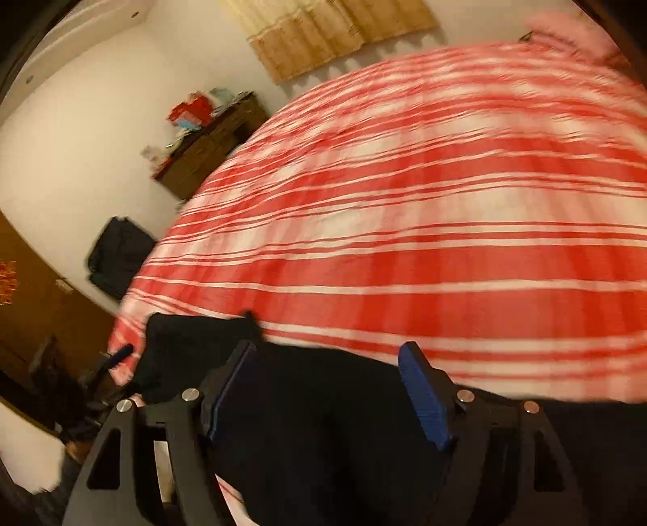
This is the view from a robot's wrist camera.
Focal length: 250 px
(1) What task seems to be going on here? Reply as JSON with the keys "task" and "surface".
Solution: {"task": "handling a piece of black cloth, perhaps to fold or arrange it", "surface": "bed"}
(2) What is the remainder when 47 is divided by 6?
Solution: The remainder is 5.
(3) What's the z-distance of the black bag at (119, 255) from the camera, in cm? Answer in a sentence.
Solution: The camera is 148.0cm from the black bag at (119, 255).
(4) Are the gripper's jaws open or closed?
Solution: They are open.
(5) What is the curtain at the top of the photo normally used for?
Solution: It is normally used to cover a window and block light or give privacy.
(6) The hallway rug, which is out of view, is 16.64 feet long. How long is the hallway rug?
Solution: The hallway rug is 16.64 feet long.
